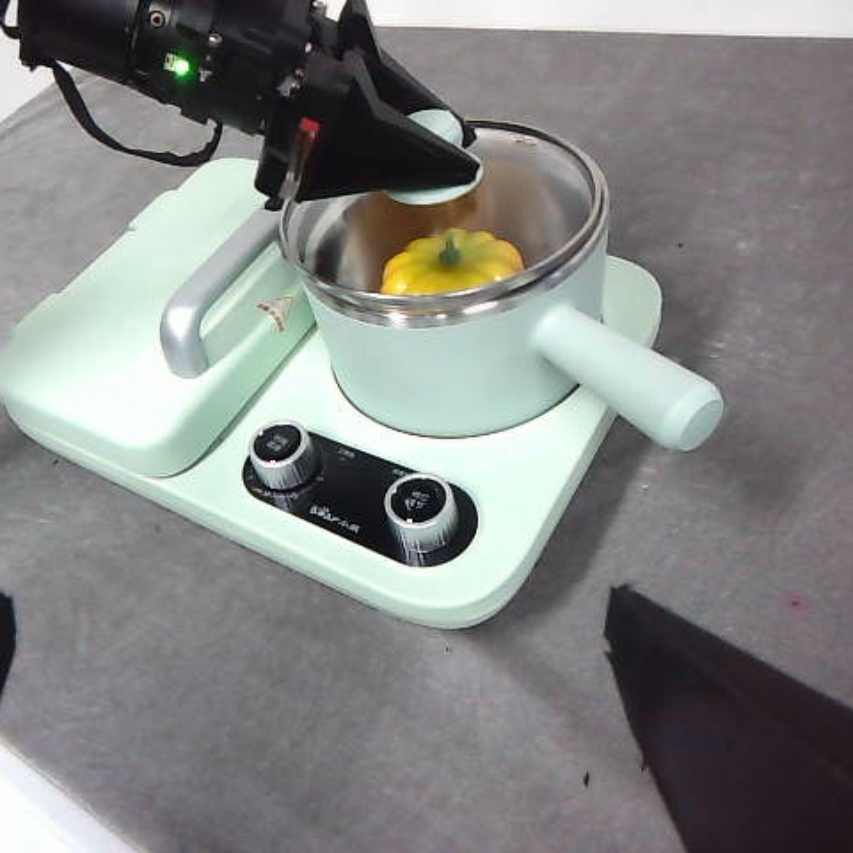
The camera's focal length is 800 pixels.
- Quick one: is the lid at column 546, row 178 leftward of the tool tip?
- no
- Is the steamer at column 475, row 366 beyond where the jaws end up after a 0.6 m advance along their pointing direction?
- no
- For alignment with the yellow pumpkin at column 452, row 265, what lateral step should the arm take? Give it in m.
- 0.076 m to the right
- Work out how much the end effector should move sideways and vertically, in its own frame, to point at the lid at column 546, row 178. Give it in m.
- 0.122 m to the right, 0.040 m up
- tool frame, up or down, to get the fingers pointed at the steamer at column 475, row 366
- down
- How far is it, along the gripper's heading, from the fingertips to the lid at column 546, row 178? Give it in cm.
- 33.0 cm
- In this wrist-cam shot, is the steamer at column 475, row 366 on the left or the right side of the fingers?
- right
